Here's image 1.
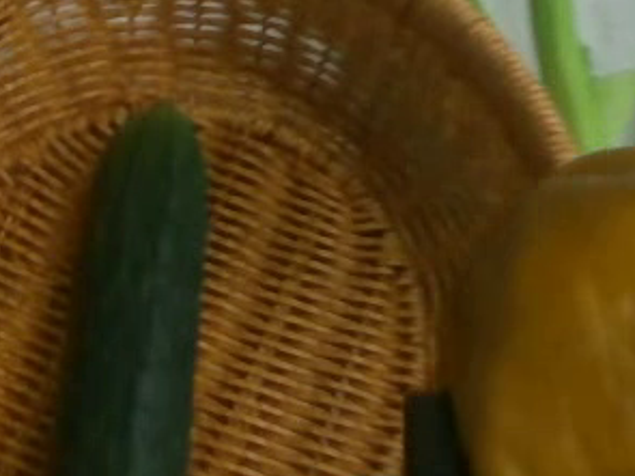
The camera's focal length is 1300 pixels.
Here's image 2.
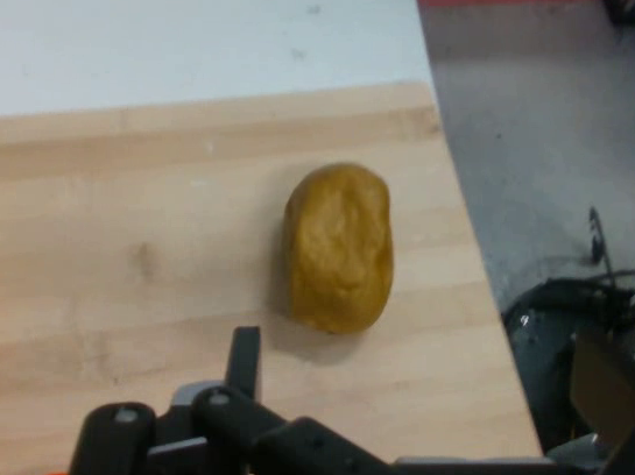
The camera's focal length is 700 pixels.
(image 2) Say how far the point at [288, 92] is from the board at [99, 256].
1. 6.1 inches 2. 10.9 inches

1. 6.1 inches

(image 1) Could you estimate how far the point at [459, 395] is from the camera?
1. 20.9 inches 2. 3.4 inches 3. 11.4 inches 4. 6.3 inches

4. 6.3 inches

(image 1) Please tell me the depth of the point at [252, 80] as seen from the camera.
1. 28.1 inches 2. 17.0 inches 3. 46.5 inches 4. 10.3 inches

2. 17.0 inches

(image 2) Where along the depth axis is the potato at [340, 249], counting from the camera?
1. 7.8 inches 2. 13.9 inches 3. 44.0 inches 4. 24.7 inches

2. 13.9 inches

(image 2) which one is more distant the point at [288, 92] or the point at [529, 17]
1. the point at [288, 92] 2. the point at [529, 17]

2. the point at [529, 17]

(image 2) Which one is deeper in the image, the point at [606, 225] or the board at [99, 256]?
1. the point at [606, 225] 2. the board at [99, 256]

1. the point at [606, 225]

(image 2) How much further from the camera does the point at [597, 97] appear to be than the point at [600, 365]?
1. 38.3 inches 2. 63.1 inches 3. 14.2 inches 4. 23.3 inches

1. 38.3 inches

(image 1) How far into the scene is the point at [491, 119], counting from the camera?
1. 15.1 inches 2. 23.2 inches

1. 15.1 inches

